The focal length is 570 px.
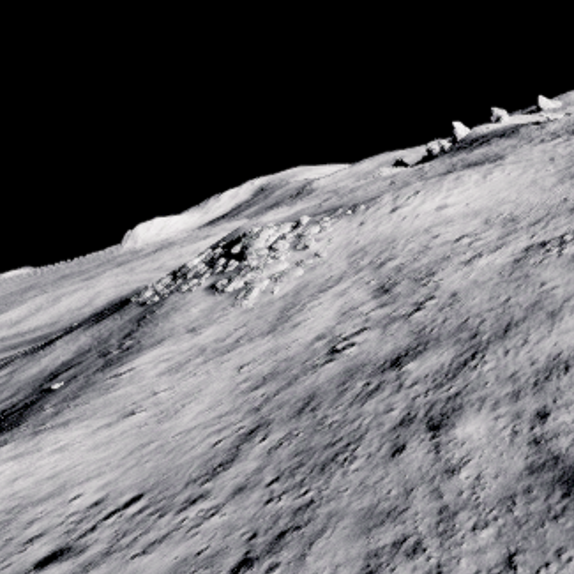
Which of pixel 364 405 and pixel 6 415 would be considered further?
pixel 6 415

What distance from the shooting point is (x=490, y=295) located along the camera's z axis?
2061cm

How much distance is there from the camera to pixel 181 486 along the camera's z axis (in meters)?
15.7

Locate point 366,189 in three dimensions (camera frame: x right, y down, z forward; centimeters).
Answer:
(736, -916, 5258)

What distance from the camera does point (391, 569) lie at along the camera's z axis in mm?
10676

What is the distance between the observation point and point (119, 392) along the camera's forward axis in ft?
79.1

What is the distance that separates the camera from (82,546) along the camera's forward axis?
1456 cm

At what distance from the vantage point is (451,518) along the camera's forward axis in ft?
37.5

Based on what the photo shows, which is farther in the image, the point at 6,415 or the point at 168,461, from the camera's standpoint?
the point at 6,415

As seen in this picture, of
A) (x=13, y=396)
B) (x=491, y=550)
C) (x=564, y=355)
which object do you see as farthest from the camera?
(x=13, y=396)

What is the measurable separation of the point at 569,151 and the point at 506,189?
30.0ft

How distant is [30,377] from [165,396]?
16721mm

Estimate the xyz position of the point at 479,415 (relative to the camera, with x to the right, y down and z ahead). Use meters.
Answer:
(4.74, 3.16, 14.30)

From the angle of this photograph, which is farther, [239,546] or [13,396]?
[13,396]

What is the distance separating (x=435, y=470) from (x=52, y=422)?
16316 millimetres

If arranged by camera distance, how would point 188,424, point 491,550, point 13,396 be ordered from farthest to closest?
point 13,396 > point 188,424 > point 491,550

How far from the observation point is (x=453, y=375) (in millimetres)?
16492

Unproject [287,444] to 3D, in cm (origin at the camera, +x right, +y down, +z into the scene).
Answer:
(-3, 433, 1598)

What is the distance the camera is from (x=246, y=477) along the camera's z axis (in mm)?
15093

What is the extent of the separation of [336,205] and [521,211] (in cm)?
1935

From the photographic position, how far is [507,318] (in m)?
18.6

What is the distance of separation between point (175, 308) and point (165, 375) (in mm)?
10043

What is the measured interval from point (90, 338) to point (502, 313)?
27.6 metres
